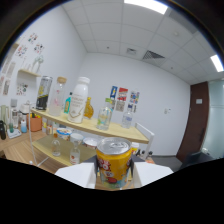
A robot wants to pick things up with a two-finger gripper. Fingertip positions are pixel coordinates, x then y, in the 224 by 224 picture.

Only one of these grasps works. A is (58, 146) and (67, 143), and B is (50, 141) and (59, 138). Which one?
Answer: B

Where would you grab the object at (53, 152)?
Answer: [[48, 139], [62, 142]]

